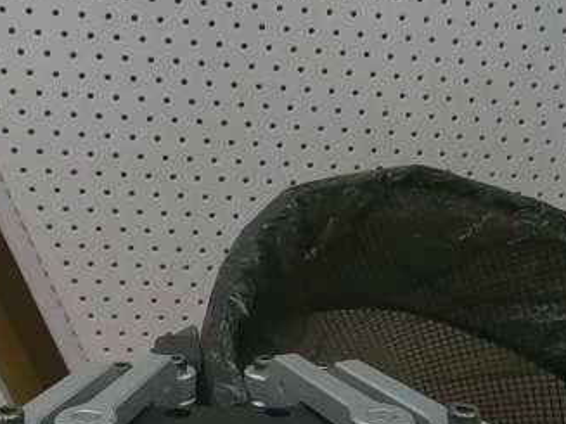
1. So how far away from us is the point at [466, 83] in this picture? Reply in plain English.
It's roughly 22.4 in from the lens.
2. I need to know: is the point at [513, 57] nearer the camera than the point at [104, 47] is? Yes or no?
No
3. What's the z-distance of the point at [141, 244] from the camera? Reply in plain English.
It's 21.1 in away.
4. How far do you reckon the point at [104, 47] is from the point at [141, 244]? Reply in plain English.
Best guess: 6.2 in.
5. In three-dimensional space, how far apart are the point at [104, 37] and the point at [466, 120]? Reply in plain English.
~11.6 in
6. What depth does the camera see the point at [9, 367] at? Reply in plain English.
Somewhere near 23.2 in.
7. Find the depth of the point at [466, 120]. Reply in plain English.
22.7 in, roughly.
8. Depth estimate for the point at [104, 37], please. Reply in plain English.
Its depth is about 19.2 in.
